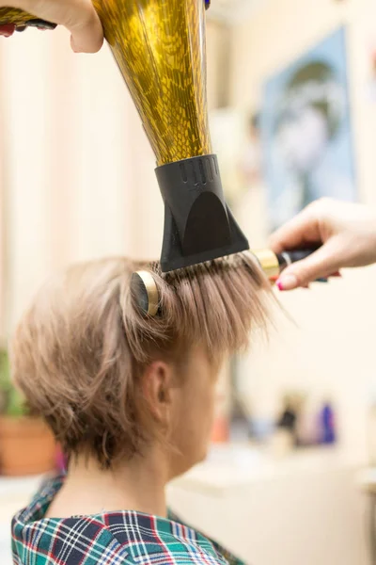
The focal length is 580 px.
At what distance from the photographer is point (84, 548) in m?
0.67

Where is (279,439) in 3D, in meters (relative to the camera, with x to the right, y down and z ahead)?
(0.29, 0.50, 1.86)

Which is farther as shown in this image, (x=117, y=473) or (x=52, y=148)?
(x=52, y=148)

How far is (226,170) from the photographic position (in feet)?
7.43

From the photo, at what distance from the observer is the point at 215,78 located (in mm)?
2428

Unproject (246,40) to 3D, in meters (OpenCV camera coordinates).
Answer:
(0.23, -0.96, 2.32)

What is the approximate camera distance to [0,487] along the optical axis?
5.28ft

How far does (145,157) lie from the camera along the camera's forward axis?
210cm

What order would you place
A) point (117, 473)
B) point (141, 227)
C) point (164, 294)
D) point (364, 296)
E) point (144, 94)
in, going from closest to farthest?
point (144, 94), point (164, 294), point (117, 473), point (364, 296), point (141, 227)

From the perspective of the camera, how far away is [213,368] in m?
0.85

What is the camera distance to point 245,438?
2.07m

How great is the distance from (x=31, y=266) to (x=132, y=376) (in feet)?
3.74

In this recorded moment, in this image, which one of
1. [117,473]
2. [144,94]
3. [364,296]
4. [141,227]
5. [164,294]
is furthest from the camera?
[141,227]

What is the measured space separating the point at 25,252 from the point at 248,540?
3.45 ft

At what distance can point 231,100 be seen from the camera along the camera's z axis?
240 cm

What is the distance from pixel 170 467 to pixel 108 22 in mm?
603

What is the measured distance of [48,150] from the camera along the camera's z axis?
1861 millimetres

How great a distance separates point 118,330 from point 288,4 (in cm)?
174

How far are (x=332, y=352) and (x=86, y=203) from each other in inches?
37.1

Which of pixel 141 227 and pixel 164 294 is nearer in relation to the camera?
pixel 164 294

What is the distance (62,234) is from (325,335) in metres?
0.92

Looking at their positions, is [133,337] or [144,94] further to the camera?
[133,337]

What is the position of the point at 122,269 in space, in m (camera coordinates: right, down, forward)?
(-0.09, -0.02, 0.80)
